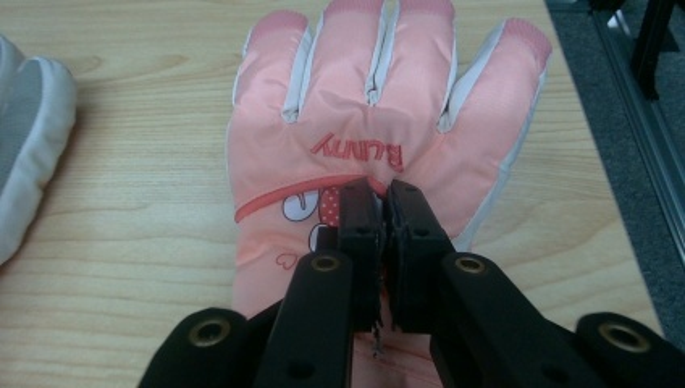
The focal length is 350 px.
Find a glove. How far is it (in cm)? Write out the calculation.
Position in the image: (356, 109)
Edge pixels: (228, 158), (514, 158)
Span in pixels = 514 - 228 = 286 px
Physical span ≈ 11.0 cm
Distance = focal length × physical span / span in pixels = 350 × 11.0 / 286 = 13.5 cm
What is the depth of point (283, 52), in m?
0.160
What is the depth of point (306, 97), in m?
0.149
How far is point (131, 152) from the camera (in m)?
0.182
